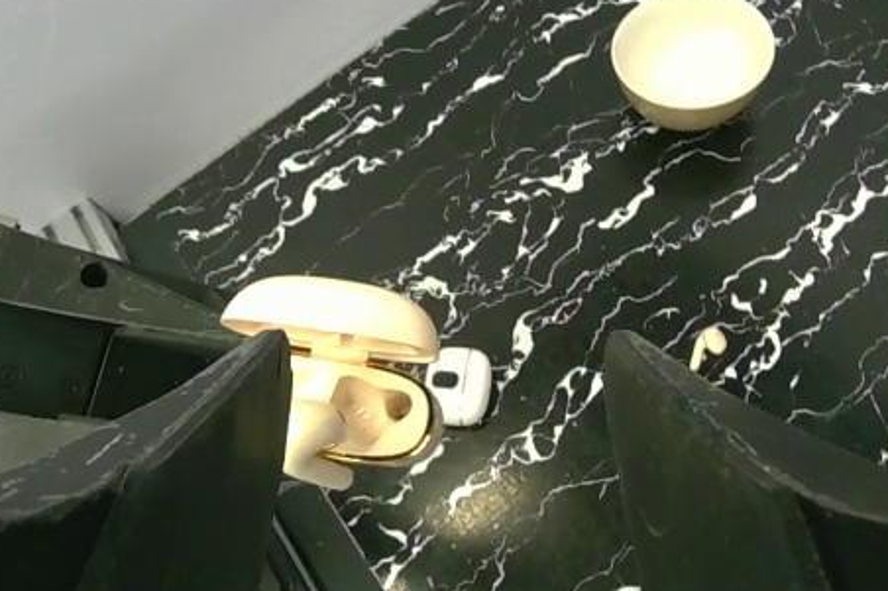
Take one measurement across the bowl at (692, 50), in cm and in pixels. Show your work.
True size: about 11.4 cm
Opposite edges: (611, 59), (773, 59)
Size in the image = 773 - 611 = 162 px
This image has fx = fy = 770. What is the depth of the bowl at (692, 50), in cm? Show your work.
Depth = focal length * true size / size in the image = 770 * 11.4 / 162 = 54.2 cm
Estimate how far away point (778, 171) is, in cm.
57.0
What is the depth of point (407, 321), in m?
0.178
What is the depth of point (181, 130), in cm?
71.5
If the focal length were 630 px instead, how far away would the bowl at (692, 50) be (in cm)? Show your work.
Depth = focal length * true size / size in the image = 630 * 11.4 / 162 = 44.3 cm
